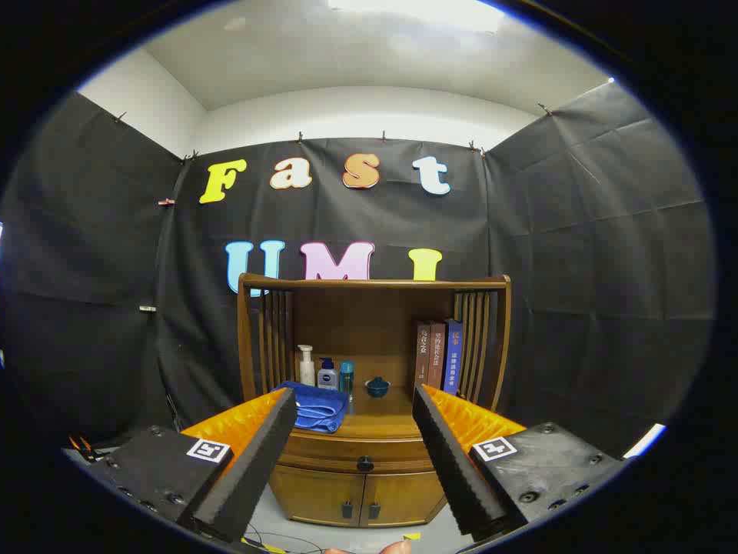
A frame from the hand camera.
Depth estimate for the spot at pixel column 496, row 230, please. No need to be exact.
119 cm.
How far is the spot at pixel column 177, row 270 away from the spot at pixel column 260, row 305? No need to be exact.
92 cm.
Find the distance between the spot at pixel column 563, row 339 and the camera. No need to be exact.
73 cm.
